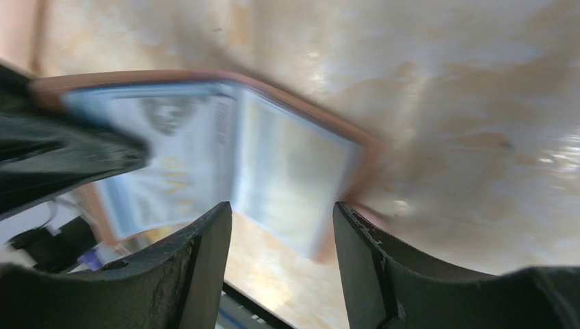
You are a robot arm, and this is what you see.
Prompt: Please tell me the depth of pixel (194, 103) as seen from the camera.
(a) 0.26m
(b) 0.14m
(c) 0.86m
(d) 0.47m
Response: b

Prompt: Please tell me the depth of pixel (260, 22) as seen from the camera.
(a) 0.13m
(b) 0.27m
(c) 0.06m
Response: a

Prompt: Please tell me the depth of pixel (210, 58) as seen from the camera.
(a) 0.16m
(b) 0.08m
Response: a

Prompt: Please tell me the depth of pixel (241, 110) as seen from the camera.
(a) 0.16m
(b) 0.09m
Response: a

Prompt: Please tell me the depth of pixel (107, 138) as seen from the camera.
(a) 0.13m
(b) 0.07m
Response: a

